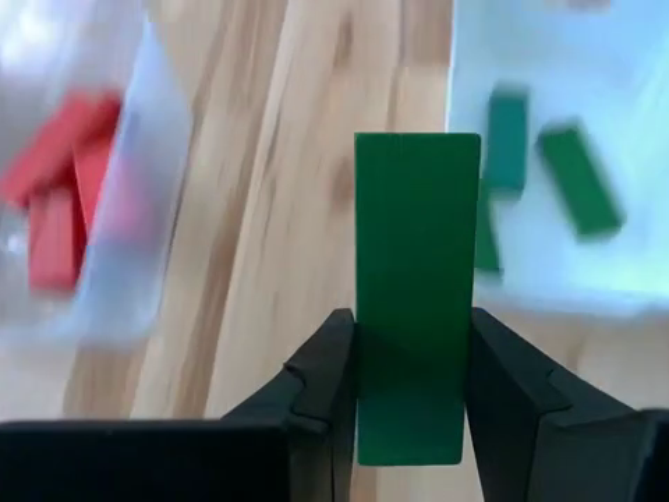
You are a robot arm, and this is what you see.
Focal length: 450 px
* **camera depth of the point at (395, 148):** 8.8 cm.
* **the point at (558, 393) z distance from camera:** 6.5 cm.
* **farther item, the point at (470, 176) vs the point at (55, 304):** The point at (55, 304).
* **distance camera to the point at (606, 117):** 29.0 cm.
